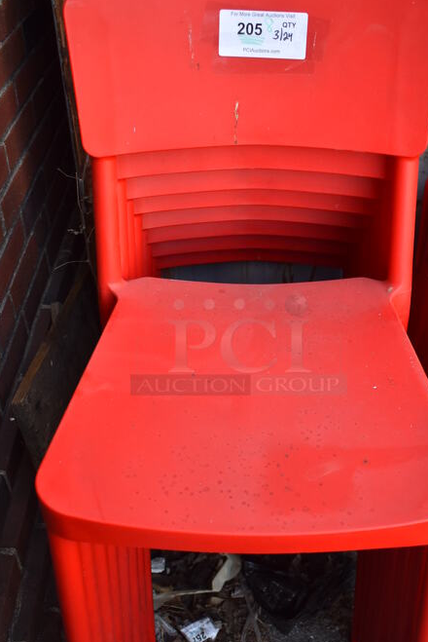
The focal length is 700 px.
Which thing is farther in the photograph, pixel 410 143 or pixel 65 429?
pixel 410 143

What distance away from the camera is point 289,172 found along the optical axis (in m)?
1.37

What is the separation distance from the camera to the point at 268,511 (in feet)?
2.94

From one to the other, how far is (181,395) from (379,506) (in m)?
0.35

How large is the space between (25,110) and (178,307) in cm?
68

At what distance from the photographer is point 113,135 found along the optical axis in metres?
1.25

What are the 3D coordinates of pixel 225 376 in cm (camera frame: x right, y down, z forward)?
(2, 9, 112)

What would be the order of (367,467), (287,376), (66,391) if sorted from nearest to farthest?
1. (367,467)
2. (287,376)
3. (66,391)

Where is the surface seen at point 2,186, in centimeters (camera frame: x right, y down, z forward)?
(-42, -27, 144)

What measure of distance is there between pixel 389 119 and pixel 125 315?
1.90 ft

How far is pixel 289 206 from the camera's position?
1405mm

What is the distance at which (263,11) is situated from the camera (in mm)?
1222

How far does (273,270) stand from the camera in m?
1.76

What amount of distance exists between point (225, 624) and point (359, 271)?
0.87 meters

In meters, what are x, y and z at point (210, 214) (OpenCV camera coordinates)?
(-0.01, -0.21, 1.42)

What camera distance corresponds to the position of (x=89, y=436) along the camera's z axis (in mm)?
1000

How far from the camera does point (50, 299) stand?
171cm

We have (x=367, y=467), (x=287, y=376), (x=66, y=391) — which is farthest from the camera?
(x=66, y=391)

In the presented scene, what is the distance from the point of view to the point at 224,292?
4.36 ft

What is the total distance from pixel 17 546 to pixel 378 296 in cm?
80

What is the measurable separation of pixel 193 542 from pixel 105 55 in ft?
2.69

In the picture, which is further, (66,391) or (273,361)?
(66,391)

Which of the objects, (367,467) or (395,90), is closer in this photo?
(367,467)
